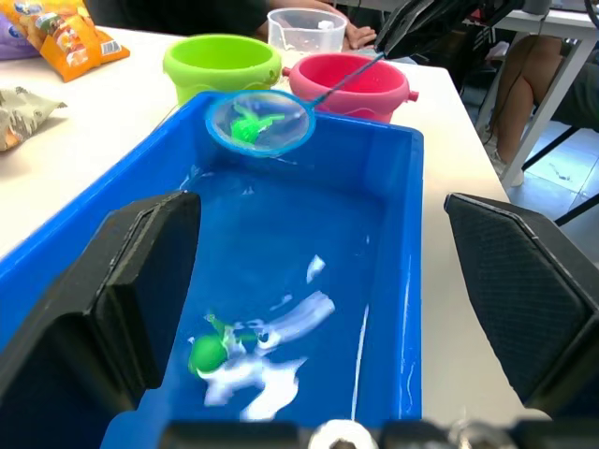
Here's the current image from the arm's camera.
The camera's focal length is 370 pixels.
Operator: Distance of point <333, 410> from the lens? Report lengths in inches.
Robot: 7.4 inches
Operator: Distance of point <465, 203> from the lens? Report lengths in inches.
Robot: 3.5 inches
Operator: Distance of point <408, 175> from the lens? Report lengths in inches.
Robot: 9.3 inches
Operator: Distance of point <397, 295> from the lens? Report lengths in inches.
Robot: 6.6 inches
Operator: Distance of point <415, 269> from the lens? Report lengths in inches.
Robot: 6.8 inches
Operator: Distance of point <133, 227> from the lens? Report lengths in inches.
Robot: 2.6 inches
